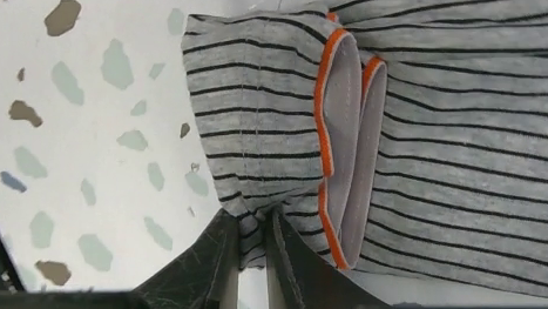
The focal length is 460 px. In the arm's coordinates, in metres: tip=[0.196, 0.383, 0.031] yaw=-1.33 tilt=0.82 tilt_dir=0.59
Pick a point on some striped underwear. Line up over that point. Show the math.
Striped underwear: pixel (431, 131)
Where the gripper would land: (252, 216)
Offset right in the picture ≈ 0.053 m
Offset up in the picture ≈ 0.028 m
Picture right, in the arm's axes = (cos(yaw), sin(yaw)) = (cos(-1.33), sin(-1.33)) = (0.238, -0.971)
Picture up, in the arm's axes = (-sin(yaw), cos(yaw)) = (0.971, 0.238)
Move = offset right * picture right + offset up * picture up = 0.053 * (0.238, -0.971) + 0.028 * (0.971, 0.238) = (0.040, -0.045) m
Goal = tip + move = (0.196, 0.383) + (0.040, -0.045) = (0.236, 0.338) m
Distance to move = sqrt(0.040^2 + (-0.045)^2) = 0.060 m
Lined up to begin with (within 0.02 m)? 0.060 >= 0.02, so no
